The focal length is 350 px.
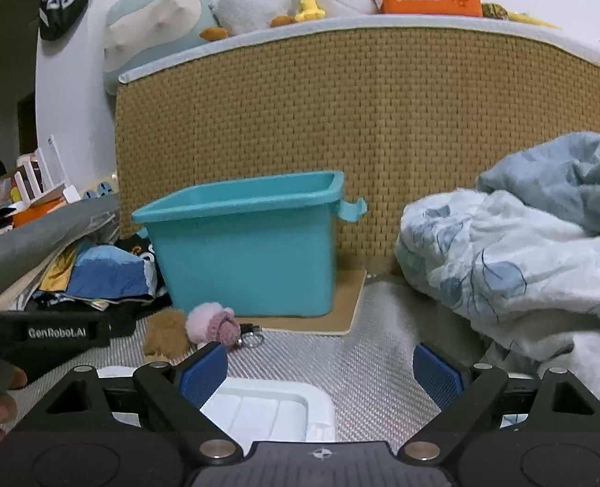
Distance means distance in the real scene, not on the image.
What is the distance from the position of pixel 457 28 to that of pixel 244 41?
0.367 meters

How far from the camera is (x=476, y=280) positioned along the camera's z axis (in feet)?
0.781

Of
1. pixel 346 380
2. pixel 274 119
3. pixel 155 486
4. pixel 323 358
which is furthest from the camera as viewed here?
pixel 274 119

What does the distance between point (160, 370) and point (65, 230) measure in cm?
56.4

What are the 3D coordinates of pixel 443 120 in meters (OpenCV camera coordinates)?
(0.227, -0.202, 0.499)

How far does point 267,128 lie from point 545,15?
2.236 feet

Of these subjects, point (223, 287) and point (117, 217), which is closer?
point (223, 287)

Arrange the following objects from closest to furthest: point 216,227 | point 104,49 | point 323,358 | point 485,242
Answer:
point 485,242
point 323,358
point 216,227
point 104,49

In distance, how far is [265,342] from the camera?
37.9cm

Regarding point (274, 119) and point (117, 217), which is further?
point (117, 217)

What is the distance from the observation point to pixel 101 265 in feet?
1.609

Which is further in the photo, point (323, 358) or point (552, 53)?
point (552, 53)

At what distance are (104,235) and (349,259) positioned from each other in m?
0.471

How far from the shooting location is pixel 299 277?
400 millimetres

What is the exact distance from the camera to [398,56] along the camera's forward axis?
49.3cm

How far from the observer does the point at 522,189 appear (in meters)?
0.271

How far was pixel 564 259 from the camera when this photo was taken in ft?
0.597

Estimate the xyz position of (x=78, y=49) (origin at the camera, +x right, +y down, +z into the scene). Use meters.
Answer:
(-0.573, -0.508, 0.650)

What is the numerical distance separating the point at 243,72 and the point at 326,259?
1.270 feet

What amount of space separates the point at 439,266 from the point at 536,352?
12.9cm

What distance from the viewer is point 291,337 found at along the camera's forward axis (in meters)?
0.384

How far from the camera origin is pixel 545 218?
0.737 ft

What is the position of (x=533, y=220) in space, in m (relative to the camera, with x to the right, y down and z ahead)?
(0.184, -0.022, 0.230)
